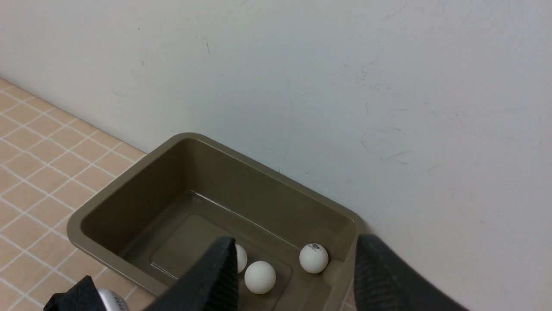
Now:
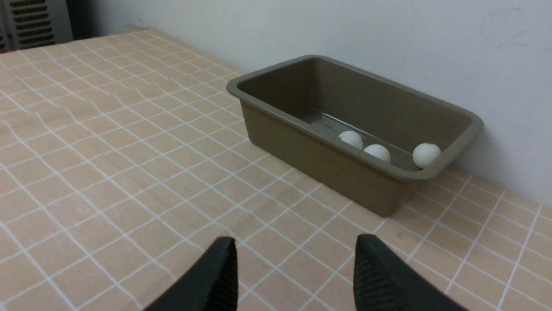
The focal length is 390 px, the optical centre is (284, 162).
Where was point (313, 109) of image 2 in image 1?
[191, 191]
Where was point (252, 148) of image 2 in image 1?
[115, 280]
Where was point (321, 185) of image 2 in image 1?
out of view
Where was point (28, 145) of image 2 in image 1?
out of view
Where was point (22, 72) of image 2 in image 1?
out of view
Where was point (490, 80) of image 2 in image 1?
[374, 188]
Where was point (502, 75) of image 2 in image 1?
[385, 186]
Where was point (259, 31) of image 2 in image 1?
[115, 93]
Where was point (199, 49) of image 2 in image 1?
[41, 97]
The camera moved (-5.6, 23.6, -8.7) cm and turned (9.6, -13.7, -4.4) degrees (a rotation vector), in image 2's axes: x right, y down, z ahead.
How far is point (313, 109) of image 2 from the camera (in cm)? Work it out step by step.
Same point in image 1: (191, 191)
Lens distortion: small
Without the rotation = (191, 191) rotated by (-9.6, 13.7, 4.4) degrees = (281, 253)
Parallax in y = 253 − 109 = 144 px
Pixels from centre = 253 − 162 = 91 px
Depth = (focal length × move down − pixels from centre × move ahead) / parallax = (390 × 23.6 − 91 × (-8.7)) / 144 = (9204 − (-791.7)) / 144 = 9995.7 / 144 = 69.4 cm
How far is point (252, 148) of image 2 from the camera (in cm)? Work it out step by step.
Same point in image 1: (115, 280)
Lens distortion: small
Without the rotation = (115, 280) rotated by (-9.6, 13.7, 4.4) degrees = (200, 334)
Parallax in y = 334 − 148 = 186 px
Pixels from centre = 334 − 162 = 172 px
Depth = (focal length × move down − pixels from centre × move ahead) / parallax = (390 × 23.6 − 172 × (-8.7)) / 186 = (9204 − (-1496.4)) / 186 = 10700.4 / 186 = 57.5 cm
